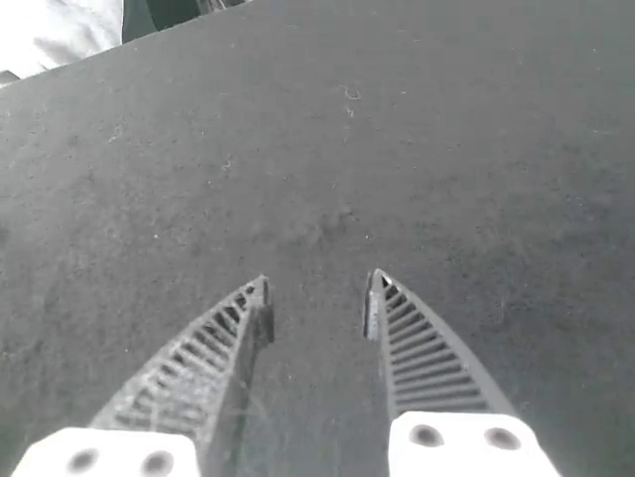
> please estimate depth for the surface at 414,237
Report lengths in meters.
0.237m.
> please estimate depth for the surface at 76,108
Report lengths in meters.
0.345m.
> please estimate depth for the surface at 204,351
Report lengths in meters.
0.103m.
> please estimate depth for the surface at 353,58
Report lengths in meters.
0.318m.
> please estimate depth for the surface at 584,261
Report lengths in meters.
0.214m.
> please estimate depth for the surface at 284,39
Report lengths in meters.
0.344m.
